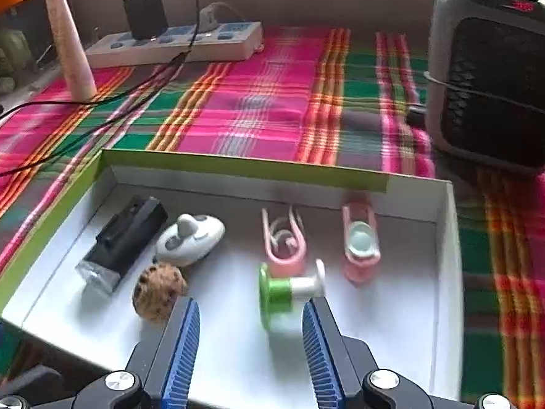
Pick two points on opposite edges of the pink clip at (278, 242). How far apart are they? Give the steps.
Physical span ≈ 2.2 cm
Endpoints: (264, 244), (304, 240)
Span in pixels = √((304 - 264)² + (244 - 240)²) = 40 px
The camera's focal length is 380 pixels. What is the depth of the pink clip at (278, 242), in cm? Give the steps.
Distance from the camera = focal length · physical span / span in pixels = 380 · 2.2 / 40 = 20.9 cm
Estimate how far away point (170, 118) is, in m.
0.348
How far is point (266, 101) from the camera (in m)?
0.341
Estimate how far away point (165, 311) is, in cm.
18.6
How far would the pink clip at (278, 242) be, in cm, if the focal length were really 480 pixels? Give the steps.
Distance from the camera = focal length · physical span / span in pixels = 480 · 2.2 / 40 = 26.4 cm
